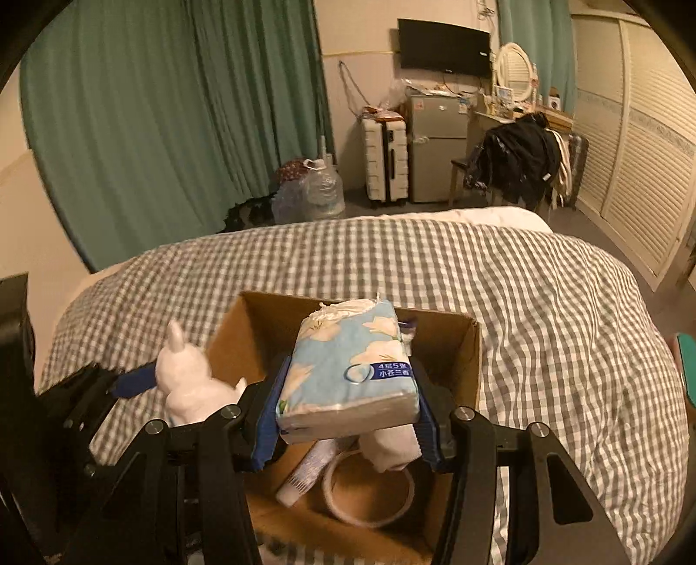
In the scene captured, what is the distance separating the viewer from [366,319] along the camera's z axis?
0.119 m

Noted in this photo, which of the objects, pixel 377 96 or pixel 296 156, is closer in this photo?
pixel 377 96

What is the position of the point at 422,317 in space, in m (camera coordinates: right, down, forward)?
(0.059, 0.020, 0.207)

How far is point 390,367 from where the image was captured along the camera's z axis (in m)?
0.092

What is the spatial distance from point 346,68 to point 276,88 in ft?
1.863

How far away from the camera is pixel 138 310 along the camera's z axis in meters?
0.369

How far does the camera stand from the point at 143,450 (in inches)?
1.95

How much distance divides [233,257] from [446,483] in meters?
0.442

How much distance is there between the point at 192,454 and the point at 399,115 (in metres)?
1.852

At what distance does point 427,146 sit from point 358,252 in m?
1.549

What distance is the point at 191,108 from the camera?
1316 millimetres

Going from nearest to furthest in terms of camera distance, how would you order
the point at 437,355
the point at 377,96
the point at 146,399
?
the point at 437,355
the point at 146,399
the point at 377,96

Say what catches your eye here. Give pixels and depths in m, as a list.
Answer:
- tube (307, 470): 0.211 m
- figurine (187, 383): 0.119 m

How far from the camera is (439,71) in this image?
1.413m

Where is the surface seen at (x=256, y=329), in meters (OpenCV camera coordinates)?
(-0.098, 0.040, 0.276)

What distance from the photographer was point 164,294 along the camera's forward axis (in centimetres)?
39.4

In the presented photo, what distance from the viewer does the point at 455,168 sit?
139.0 cm

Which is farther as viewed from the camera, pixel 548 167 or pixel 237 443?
pixel 548 167
